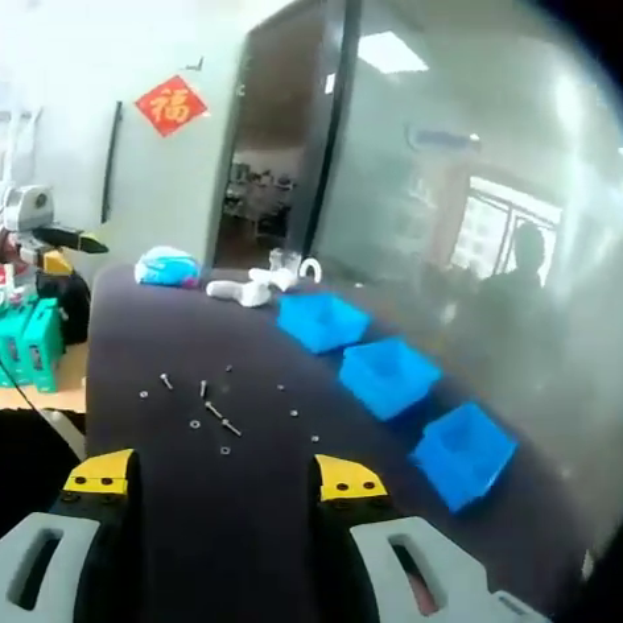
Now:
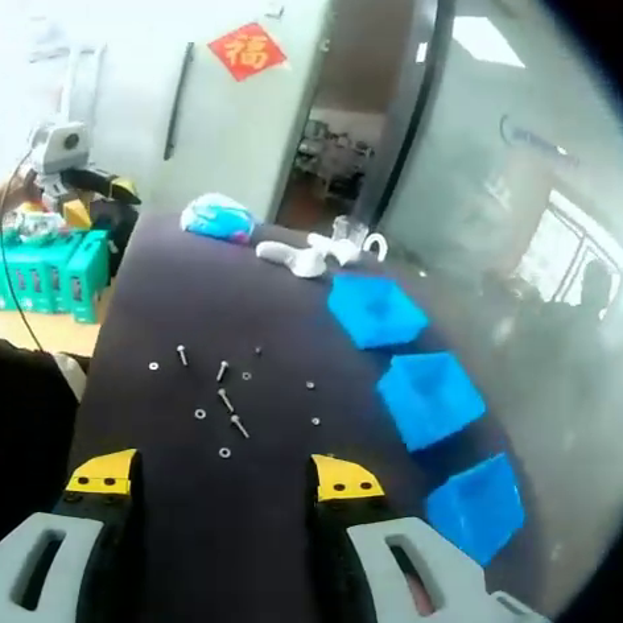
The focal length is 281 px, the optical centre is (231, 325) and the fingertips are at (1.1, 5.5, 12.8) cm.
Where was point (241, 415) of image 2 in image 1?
[230, 419]
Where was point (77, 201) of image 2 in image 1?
[56, 251]
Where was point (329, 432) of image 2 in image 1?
[309, 421]
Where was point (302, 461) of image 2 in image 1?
[305, 459]
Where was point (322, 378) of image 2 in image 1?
[289, 381]
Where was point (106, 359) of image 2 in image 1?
[99, 394]
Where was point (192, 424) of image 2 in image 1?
[189, 434]
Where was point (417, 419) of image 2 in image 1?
[382, 393]
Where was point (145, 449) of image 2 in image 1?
[143, 452]
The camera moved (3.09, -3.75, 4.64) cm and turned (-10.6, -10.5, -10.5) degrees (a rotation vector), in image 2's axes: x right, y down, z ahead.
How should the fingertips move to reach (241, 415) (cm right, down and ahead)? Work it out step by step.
Match in image 1: (230, 419)
Lens distortion: small
With the camera's turn undone = (230, 419) rotated by (10.6, 10.5, 10.5) degrees = (269, 368)
Disparity in y = 368 - 415 = -47 px
Pixels from centre = 368 - 325 = 43 px
Depth = (focal length * move down - pixels from centre * move ahead) / disparity = (281 * (-3.75) - 43 * 4.64) / (-47) = (-1053.75 - 199.52) / (-47) = -1253.27 / (-47) = 26.7 cm
Right of the camera: about 1.0 cm
Down from the camera: about 8.9 cm
Offset = (right, down, depth) - fingertips = (1.0, 8.9, 26.7) - (1.1, 5.5, 12.8) = (-0.1, 3.4, 13.9) cm
Between the fingers? no
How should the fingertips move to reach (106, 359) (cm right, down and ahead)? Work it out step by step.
Match in image 1: (99, 394)
Lens distortion: too large to triangulate
Estimated depth: about 28.2 cm
Right of the camera: about -13.6 cm
Down from the camera: about 3.7 cm
Offset = (right, down, depth) - fingertips = (-13.6, 3.7, 28.2) - (1.1, 5.5, 12.8) = (-14.7, -1.8, 15.4) cm
Between the fingers? no
